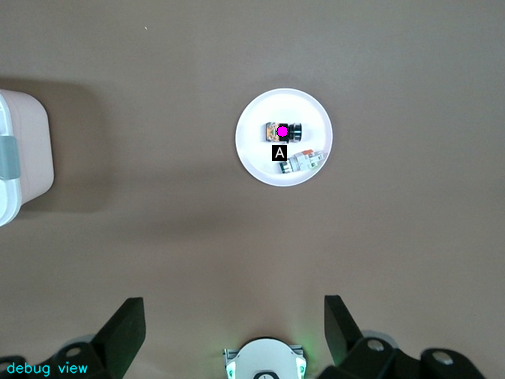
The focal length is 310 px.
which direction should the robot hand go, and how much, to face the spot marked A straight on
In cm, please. Right 6.8 centimeters and up 12.2 centimeters
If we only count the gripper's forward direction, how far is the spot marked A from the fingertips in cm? 42.1 centimeters
